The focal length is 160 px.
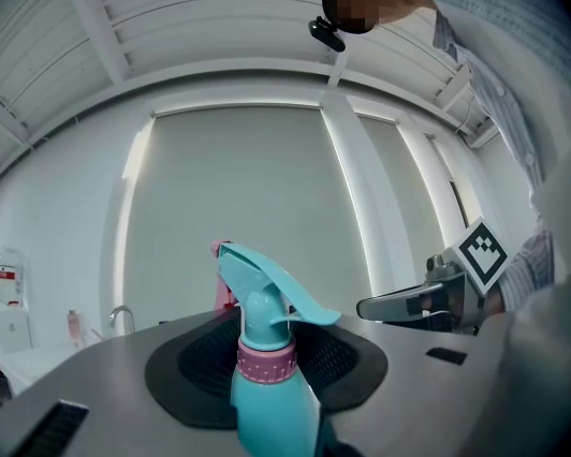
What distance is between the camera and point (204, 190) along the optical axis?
3.094 ft

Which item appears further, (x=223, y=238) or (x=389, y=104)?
(x=389, y=104)

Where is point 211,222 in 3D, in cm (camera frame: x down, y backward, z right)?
(-3.5, -89.8, -43.5)

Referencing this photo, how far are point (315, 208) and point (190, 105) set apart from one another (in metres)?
1.418

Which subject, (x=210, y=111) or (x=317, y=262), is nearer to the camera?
(x=317, y=262)

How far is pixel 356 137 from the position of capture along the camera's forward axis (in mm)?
1154

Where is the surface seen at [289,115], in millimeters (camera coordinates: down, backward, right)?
(-1030, -1299, 54)

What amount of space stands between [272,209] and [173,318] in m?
0.863

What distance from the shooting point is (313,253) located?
3.225 ft

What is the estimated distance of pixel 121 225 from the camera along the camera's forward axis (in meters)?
0.734

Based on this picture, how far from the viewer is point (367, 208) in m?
1.059

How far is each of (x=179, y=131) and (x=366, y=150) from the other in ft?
4.911

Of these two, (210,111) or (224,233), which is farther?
(210,111)

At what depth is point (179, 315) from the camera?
709 mm

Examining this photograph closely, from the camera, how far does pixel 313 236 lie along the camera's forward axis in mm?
1015

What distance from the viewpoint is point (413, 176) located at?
1480 mm

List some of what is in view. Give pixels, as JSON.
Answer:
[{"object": "bottle", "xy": [272, 392]}]

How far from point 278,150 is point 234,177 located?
406 mm
